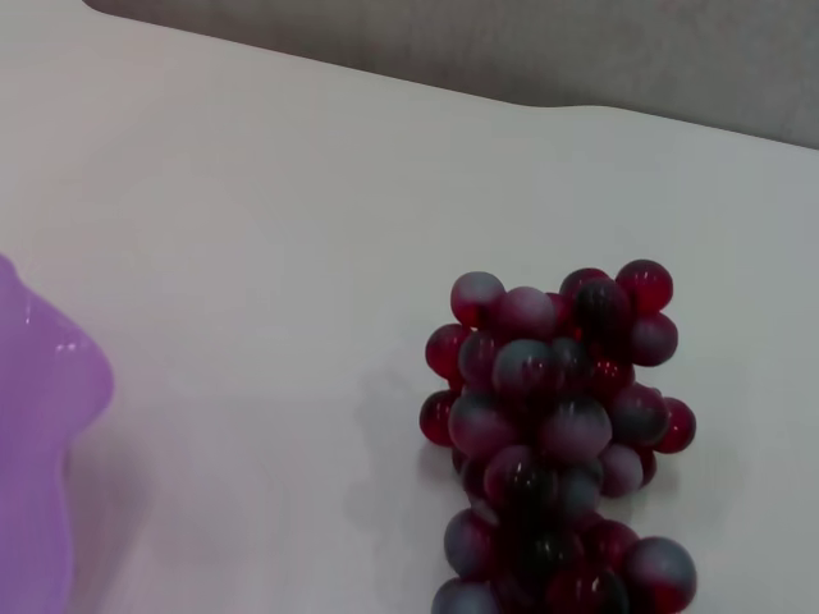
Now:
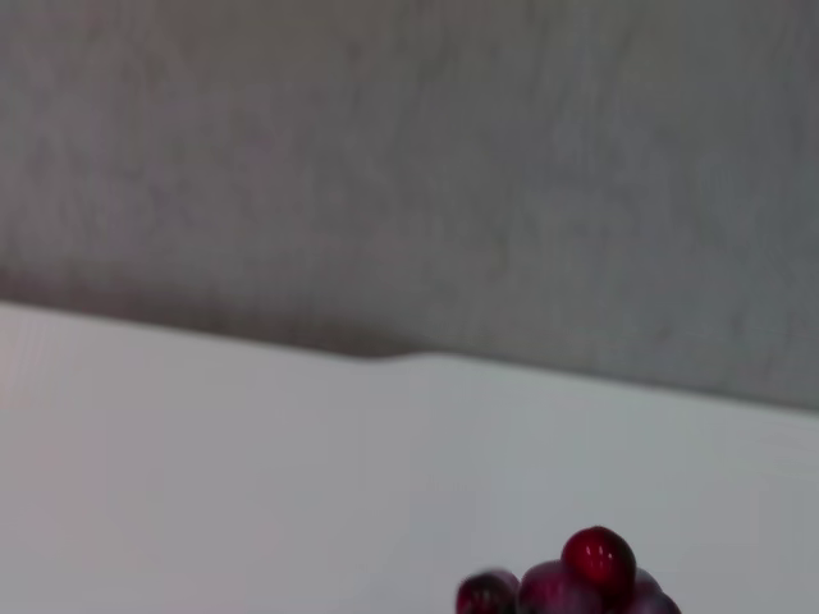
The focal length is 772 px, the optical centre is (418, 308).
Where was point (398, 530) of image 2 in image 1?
[563, 276]
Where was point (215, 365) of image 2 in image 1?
[363, 108]
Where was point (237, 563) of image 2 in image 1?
[398, 286]
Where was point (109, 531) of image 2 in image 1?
[268, 244]
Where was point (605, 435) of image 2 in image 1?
[790, 212]
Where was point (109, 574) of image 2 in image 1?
[272, 281]
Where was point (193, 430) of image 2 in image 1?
[345, 165]
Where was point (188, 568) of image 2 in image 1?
[350, 285]
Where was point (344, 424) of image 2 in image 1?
[501, 175]
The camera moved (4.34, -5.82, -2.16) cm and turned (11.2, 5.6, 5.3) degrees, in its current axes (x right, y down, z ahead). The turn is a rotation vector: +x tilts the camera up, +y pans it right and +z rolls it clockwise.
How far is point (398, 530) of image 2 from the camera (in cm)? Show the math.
Same point in image 1: (563, 276)
Lens distortion: small
Corrected for the turn = (563, 276) rotated by (-11.2, -5.6, -5.3) degrees = (490, 417)
Disparity in y = 417 - 530 = -113 px
Pixels from centre = 417 - 308 = 109 px
Depth = (focal length · move down - pixels from centre · move ahead) / disparity = (772 · (-5.82) - 109 · (-2.16)) / (-113) = (-4493.04 - (-235.44)) / (-113) = -4257.6 / (-113) = 37.7 cm
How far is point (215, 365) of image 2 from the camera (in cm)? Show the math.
Same point in image 1: (363, 108)
Lens distortion: small
Corrected for the turn = (363, 108) rotated by (-11.2, -5.6, -5.3) degrees = (278, 271)
Disparity in y = 271 - 365 = -94 px
Pixels from centre = 271 - 308 = -37 px
Depth = (focal length · move down - pixels from centre · move ahead) / disparity = (772 · (-5.82) - (-37) · (-2.16)) / (-94) = (-4493.04 - 79.92) / (-94) = -4572.96 / (-94) = 48.6 cm
